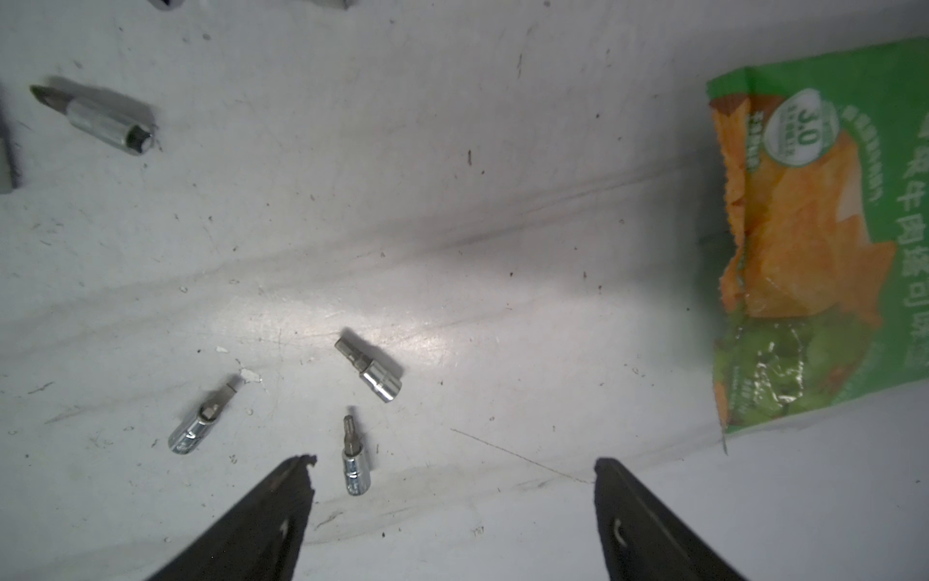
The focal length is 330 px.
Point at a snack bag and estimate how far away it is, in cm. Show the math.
Pixel: (824, 122)
Endpoints: (818, 56), (825, 406)
Apparent size = sqrt((825 - 818)**2 + (406 - 56)**2) = 350 px
Physical size ~ 11.2 cm
Depth = focal length * physical size / apparent size = 330 * 11.2 / 350 = 10.6 cm
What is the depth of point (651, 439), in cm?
17.0
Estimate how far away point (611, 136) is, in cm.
12.0
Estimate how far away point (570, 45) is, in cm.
11.0
